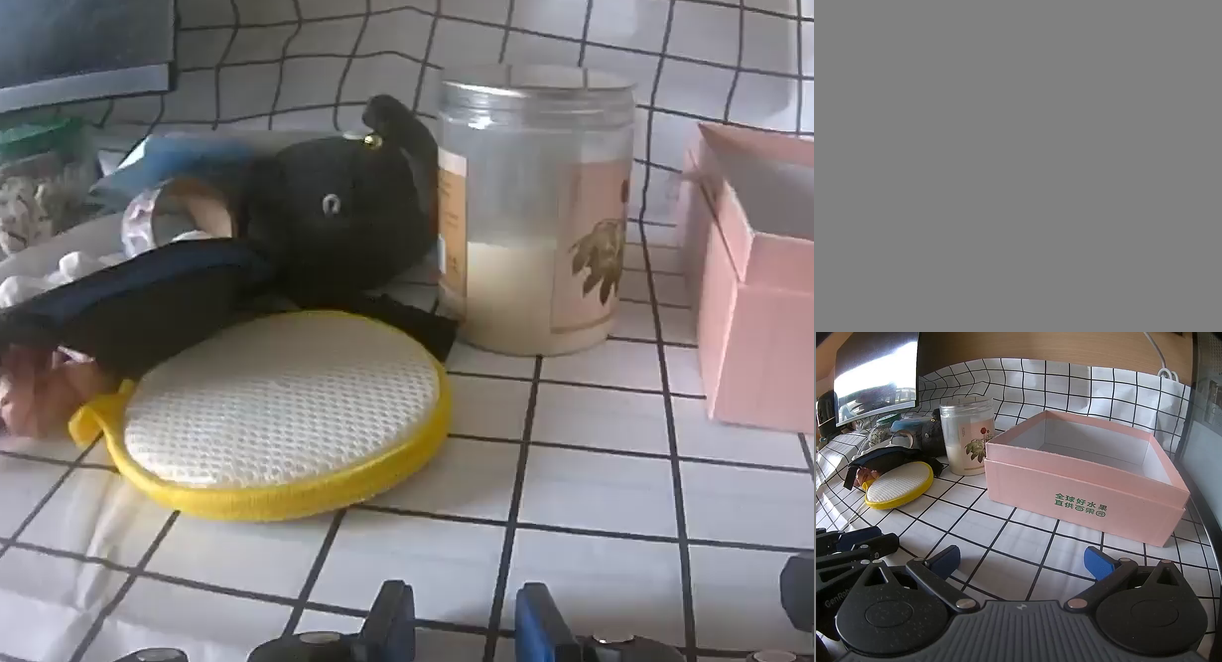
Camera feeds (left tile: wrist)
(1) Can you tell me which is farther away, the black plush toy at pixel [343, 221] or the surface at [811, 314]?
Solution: the black plush toy at pixel [343, 221]
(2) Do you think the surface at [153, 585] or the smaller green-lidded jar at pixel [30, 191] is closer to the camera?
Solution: the surface at [153, 585]
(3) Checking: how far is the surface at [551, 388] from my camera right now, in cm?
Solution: 25.6 cm
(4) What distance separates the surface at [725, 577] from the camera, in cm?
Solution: 17.9 cm
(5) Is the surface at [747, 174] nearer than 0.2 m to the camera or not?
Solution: no
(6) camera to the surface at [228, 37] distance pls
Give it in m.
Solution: 0.431 m
